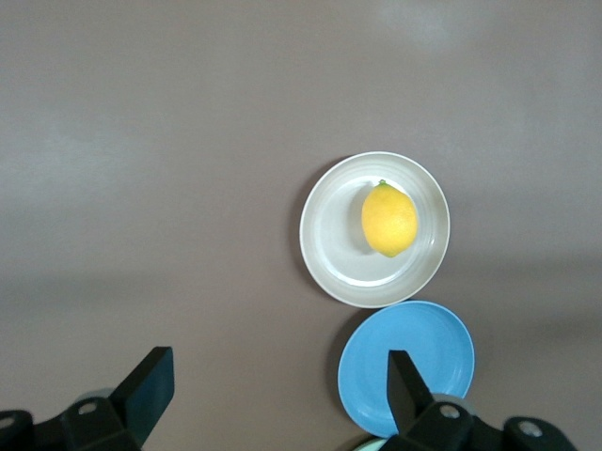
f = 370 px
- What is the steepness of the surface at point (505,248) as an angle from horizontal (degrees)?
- 0 degrees
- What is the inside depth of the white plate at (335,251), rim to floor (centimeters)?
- 1.6 cm
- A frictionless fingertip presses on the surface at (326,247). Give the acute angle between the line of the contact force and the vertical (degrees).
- 8 degrees
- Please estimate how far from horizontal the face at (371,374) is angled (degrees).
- 4 degrees
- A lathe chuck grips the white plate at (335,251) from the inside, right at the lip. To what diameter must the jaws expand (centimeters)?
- 18.8 cm
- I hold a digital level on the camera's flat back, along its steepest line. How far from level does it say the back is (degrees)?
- 12 degrees
